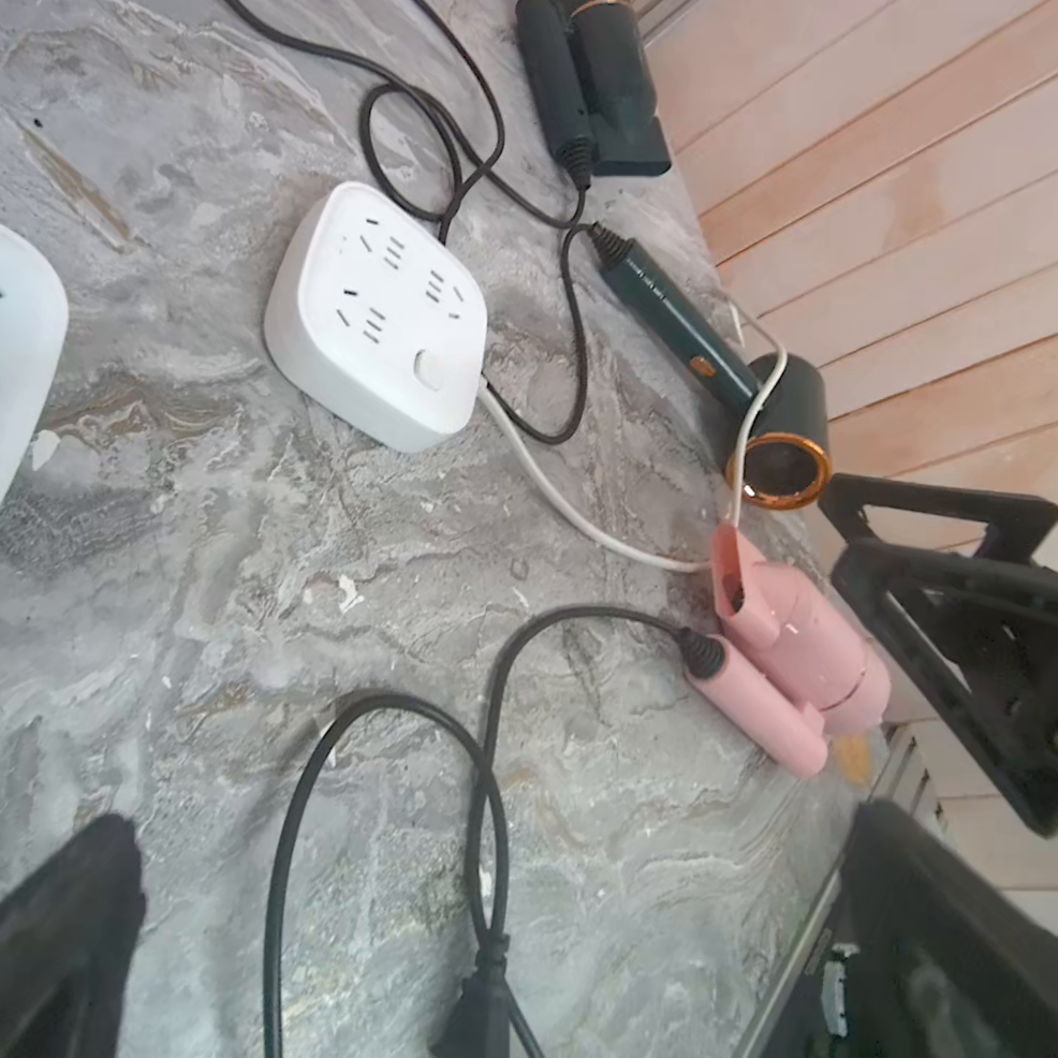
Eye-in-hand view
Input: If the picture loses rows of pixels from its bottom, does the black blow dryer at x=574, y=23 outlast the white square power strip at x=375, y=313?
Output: Yes.
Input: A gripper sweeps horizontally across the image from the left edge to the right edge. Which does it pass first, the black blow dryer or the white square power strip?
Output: The white square power strip.
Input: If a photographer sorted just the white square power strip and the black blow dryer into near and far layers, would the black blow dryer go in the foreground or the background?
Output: The background.
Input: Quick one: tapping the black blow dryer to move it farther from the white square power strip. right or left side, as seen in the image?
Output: Left.
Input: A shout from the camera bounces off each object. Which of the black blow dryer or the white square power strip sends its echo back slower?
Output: The black blow dryer.
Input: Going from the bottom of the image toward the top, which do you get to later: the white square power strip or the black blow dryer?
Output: The black blow dryer.
